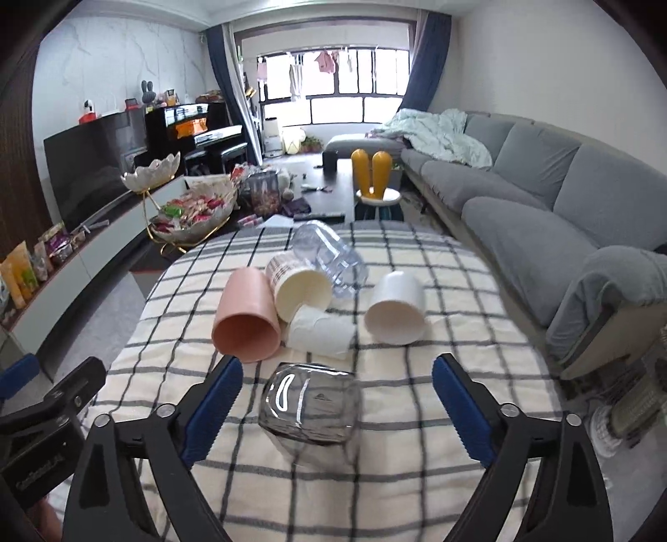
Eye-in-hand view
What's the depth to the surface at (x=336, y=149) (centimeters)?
About 223.5 cm from the camera.

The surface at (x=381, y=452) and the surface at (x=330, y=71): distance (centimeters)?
I'd say 420.0 cm.

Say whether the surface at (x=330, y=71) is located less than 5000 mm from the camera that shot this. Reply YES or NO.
YES.

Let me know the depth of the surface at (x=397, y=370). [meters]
0.260 m, roughly.

